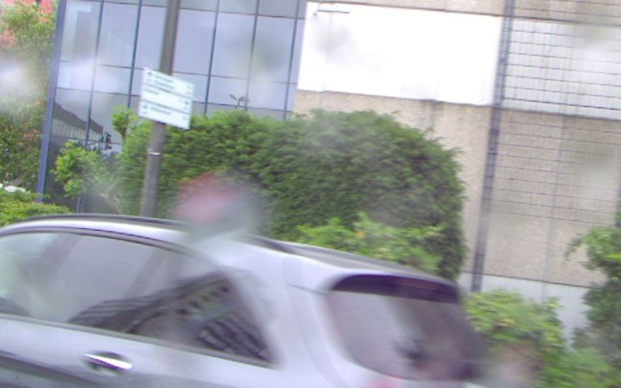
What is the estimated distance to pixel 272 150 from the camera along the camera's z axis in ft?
43.7

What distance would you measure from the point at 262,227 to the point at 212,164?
152 cm

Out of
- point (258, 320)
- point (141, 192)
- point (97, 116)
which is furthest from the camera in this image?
point (141, 192)

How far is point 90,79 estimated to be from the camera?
10.7 meters

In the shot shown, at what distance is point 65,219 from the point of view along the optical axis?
21358 millimetres

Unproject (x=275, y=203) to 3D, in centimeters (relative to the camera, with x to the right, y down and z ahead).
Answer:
(-57, 17, 1317)

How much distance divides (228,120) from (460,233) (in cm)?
495

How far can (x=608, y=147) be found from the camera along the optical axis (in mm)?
13420

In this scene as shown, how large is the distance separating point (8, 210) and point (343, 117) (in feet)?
37.7

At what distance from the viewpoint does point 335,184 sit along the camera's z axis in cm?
1225

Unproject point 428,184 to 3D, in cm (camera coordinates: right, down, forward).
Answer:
(185, -15, 1186)

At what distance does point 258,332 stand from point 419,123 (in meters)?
12.0

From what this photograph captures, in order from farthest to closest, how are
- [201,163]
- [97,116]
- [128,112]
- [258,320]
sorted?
[128,112]
[201,163]
[97,116]
[258,320]

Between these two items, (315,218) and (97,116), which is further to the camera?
(315,218)

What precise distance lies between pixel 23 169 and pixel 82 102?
114 feet

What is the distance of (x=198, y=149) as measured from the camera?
14.5 meters

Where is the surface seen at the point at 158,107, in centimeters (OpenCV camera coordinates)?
(-202, -111, 1087)

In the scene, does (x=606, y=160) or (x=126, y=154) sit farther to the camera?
(x=126, y=154)

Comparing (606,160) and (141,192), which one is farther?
(141,192)

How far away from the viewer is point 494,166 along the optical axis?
45.6 ft

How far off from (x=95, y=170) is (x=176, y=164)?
28.4ft

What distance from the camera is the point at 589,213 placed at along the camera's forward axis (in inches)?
527

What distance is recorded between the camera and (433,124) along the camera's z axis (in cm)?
1430
